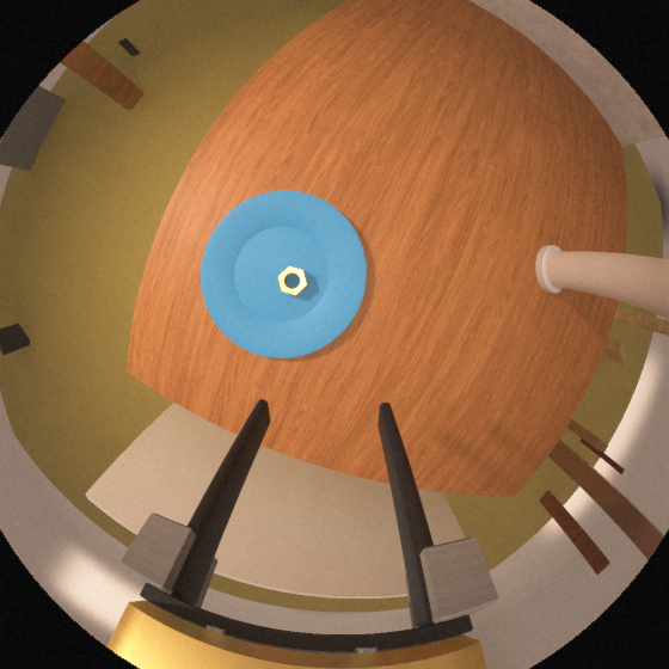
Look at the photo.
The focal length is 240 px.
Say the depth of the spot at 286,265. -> approx. 29.9 centimeters
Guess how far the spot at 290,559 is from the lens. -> approx. 34.7 centimeters
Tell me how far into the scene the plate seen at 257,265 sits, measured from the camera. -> approx. 29.7 centimeters
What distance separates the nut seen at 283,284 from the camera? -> approx. 28.8 centimeters
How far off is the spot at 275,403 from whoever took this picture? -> approx. 34.7 centimeters
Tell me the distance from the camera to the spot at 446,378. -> approx. 35.1 centimeters
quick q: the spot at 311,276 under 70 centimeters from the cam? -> yes
